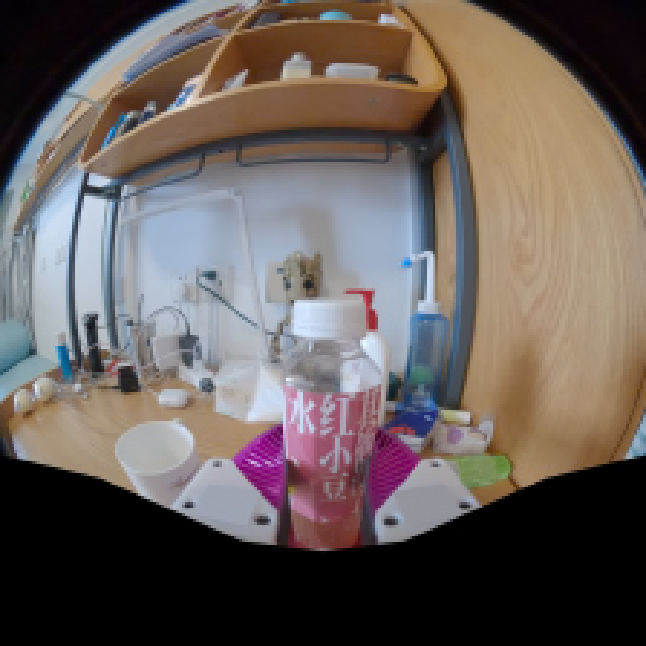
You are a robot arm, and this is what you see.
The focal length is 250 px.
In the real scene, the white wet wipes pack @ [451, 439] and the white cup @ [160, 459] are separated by 13.4 inches, point to point.
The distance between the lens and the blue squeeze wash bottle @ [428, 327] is 14.3 inches.
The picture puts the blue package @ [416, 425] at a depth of 11.9 inches.
